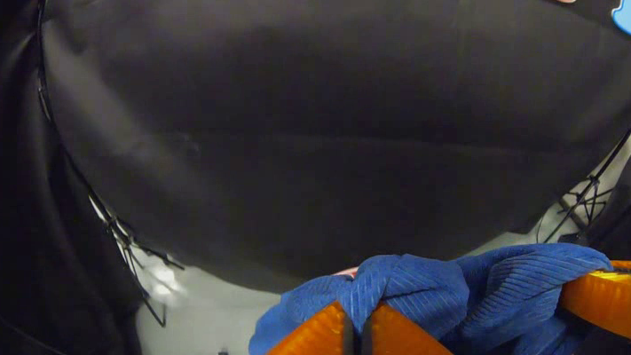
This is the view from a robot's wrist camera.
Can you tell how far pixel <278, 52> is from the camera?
Close to 38.2 cm.

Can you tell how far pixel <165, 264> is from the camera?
Close to 102.8 cm.

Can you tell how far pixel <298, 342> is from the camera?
Close to 10.0 cm.

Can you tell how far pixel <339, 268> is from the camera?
Close to 80.9 cm.

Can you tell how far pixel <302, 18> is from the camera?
Close to 34.5 cm.

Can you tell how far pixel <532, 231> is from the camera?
Close to 103.1 cm.

